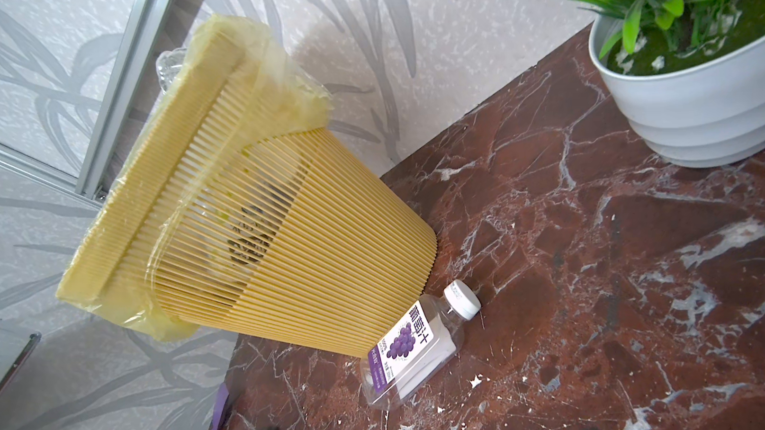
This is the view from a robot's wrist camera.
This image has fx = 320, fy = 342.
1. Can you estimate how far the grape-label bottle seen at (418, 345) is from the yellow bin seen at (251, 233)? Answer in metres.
0.187
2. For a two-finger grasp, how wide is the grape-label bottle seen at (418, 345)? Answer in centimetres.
6.7
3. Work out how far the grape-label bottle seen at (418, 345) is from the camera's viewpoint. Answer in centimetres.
33.5
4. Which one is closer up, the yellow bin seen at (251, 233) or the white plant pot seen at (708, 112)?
white plant pot
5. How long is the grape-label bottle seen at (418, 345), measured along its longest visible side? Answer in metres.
0.162
